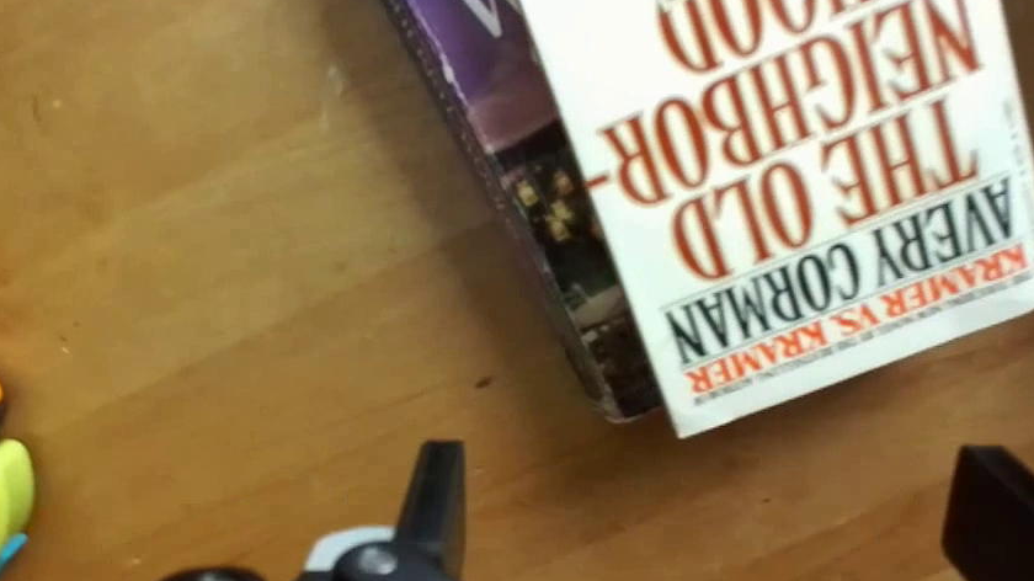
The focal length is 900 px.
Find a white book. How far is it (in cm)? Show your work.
Pixel: (785, 79)
Endpoints: (589, 186), (1005, 34)
Apparent size = sqrt((1005 - 589)**2 + (186 - 34)**2) = 443 px
True size ~ 10.5 cm
Distance from the camera = focal length * true size / apparent size = 900 * 10.5 / 443 = 21.3 cm
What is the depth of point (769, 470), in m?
0.299
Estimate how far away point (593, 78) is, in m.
0.213
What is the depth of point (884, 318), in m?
0.234
